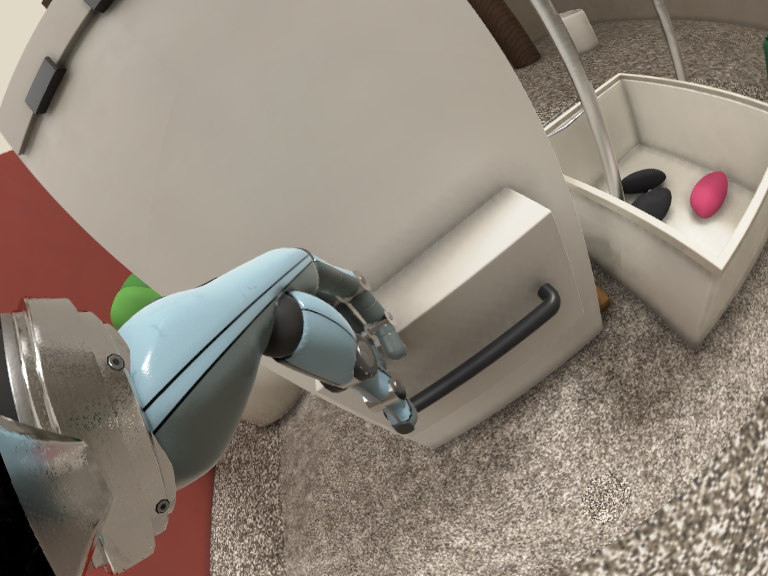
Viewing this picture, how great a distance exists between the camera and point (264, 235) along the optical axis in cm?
24.8

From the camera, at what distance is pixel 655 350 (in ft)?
1.175

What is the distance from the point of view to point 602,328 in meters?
0.450

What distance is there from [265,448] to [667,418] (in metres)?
1.085

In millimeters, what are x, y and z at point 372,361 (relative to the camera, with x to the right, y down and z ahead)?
(-5, 35, 141)

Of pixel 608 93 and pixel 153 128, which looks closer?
pixel 153 128

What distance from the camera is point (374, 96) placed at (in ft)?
0.671

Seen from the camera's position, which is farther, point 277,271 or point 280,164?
point 280,164

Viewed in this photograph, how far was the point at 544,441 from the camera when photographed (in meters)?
0.412

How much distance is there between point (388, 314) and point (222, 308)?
0.149m

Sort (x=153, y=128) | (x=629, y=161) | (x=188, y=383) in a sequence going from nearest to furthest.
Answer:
(x=188, y=383) → (x=153, y=128) → (x=629, y=161)

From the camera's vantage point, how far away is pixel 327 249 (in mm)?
269

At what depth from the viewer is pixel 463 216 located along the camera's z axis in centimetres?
27.8

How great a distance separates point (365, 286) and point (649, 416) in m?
0.480

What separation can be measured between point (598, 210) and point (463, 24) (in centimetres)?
37.1

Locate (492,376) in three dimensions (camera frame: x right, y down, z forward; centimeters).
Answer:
(12.1, 9.8, 31.3)

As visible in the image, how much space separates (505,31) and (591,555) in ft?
8.097

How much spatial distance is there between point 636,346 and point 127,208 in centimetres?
71.7

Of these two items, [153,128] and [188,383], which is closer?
[188,383]

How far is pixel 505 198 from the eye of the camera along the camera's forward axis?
0.258 m

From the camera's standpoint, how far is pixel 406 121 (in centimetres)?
22.0

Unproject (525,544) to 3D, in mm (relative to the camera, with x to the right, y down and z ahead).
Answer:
(219, 398, 313)

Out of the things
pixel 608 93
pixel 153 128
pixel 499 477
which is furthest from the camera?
pixel 608 93
